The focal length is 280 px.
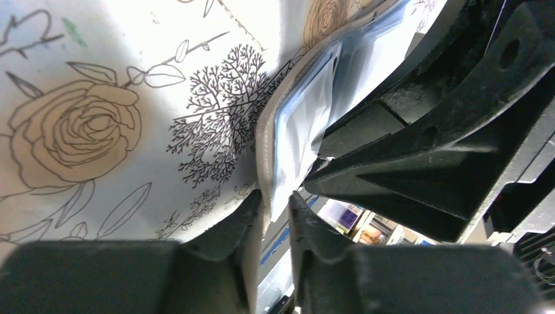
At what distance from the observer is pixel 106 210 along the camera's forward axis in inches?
3.08

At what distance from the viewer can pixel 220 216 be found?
0.141 m

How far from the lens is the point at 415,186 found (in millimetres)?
124

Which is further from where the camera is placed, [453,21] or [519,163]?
[453,21]

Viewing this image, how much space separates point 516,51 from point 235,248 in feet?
0.289

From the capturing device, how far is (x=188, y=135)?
0.089 meters

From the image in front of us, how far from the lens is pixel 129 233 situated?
92 millimetres

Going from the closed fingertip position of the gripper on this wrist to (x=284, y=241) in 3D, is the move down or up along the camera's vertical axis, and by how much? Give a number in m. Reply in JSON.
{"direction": "down", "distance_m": 0.063}

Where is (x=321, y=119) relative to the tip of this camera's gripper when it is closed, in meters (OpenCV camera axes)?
(0.025, -0.040, 0.001)

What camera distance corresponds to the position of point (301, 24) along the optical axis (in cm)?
10.8

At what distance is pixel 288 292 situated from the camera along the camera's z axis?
1.927 ft

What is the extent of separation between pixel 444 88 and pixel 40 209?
151 mm

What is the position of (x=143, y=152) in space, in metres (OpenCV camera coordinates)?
(-0.038, -0.002, 0.078)

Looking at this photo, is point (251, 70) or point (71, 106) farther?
point (251, 70)

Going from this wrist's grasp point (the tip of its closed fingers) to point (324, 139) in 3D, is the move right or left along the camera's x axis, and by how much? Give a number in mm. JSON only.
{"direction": "right", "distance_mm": 29}

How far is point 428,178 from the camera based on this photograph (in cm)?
12.2

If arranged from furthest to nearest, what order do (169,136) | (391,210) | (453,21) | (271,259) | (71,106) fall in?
(271,259)
(391,210)
(453,21)
(169,136)
(71,106)

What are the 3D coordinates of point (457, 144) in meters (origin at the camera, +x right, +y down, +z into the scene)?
(0.058, -0.005, 0.091)

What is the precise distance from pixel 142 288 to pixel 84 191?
0.051 m

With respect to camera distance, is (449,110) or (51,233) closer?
(51,233)

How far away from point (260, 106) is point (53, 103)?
0.238 feet

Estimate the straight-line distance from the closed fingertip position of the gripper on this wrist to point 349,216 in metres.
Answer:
0.582

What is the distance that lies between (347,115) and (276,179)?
5.7 cm

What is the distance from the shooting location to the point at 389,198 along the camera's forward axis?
0.142 metres

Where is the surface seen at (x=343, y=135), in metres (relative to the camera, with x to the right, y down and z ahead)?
(0.037, -0.014, 0.162)

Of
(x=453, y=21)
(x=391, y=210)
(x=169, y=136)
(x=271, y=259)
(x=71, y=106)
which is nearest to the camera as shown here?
(x=71, y=106)

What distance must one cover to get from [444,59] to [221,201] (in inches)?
4.60
